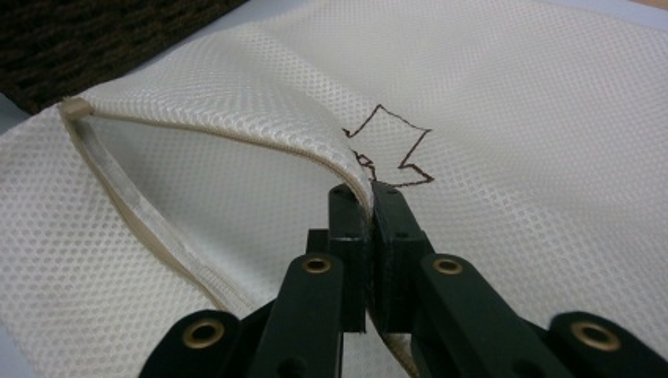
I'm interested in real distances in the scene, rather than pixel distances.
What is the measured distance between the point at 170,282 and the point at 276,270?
0.138 feet

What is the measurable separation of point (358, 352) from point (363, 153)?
107 mm

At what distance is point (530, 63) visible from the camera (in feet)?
0.740

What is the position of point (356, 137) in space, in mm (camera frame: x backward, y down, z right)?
(-191, -28, 13)

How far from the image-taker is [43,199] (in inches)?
5.05

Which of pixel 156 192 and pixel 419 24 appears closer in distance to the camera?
pixel 156 192

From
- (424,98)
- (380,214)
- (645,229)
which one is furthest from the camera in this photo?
(424,98)

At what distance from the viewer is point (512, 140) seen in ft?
0.619

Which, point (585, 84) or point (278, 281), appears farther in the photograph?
point (585, 84)

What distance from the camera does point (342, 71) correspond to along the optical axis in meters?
0.227

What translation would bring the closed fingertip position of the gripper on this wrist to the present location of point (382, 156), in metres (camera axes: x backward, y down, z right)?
(-0.071, -0.024, 0.017)

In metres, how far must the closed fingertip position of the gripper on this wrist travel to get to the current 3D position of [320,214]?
0.055

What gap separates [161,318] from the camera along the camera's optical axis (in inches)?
4.83

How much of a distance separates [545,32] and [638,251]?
171 mm

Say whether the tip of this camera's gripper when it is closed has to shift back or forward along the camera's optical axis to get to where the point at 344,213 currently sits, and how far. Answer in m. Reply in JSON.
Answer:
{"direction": "back", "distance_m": 0.023}

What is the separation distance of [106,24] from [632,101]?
325 millimetres

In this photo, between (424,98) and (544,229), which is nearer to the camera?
(544,229)

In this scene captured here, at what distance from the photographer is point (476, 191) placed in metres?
0.167

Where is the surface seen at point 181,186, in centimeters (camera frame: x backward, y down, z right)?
(-17.1, -0.1, -7.6)

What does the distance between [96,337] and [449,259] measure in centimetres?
11.8

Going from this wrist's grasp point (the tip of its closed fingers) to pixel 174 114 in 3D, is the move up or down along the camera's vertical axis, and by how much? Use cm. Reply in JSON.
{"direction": "up", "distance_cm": 3.2}

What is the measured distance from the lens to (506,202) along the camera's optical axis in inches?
6.38

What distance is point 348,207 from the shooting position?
0.093m

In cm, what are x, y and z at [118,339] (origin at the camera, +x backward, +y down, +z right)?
(-11.5, 5.1, -7.3)

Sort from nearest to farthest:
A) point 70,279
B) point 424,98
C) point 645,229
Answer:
point 70,279
point 645,229
point 424,98

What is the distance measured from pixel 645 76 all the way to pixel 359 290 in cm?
25.1

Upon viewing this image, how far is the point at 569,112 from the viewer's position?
0.200 metres
